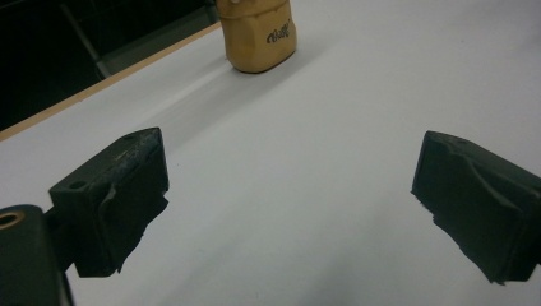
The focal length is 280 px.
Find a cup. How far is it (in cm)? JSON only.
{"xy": [259, 33], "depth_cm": 28.0}
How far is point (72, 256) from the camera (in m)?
0.066
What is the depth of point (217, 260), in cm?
15.3
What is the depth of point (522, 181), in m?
0.063
